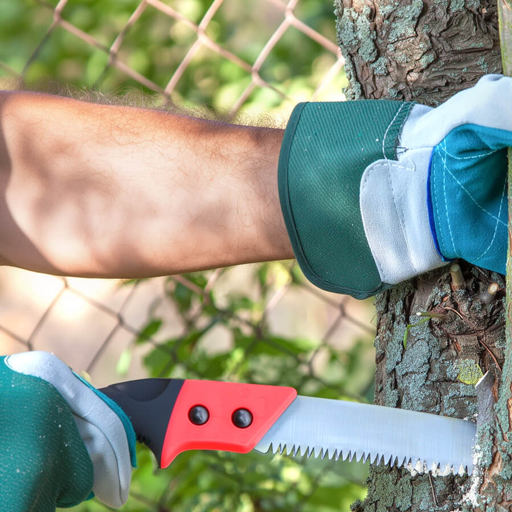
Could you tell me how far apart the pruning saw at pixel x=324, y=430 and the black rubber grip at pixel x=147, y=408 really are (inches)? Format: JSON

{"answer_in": 4.5}

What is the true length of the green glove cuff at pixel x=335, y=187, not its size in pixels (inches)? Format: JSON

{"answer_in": 4.7}

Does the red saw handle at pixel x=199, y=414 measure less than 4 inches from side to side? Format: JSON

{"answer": true}

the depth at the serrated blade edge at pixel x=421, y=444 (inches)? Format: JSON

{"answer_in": 28.0}

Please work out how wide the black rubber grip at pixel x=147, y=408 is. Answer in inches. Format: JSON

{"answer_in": 1.6}

